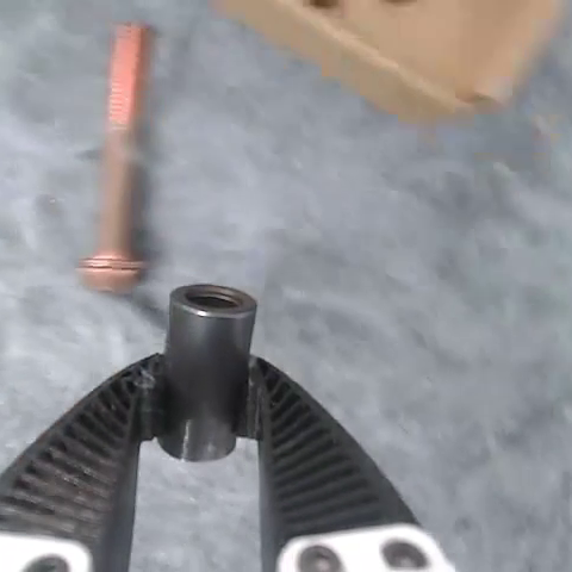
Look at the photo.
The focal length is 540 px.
Query: Check whether the width of the black sleeve is under 0.043 meters.
(1) No (2) Yes
Result: (2)
Query: Give an estimate of the overall length of the black sleeve.
(1) 0.038 meters (2) 0.057 meters (3) 0.085 meters (4) 0.126 meters
Result: (1)
Query: How much distance separates the camera from the black sleeve?
(1) 0.064 meters (2) 0.109 meters
Result: (2)
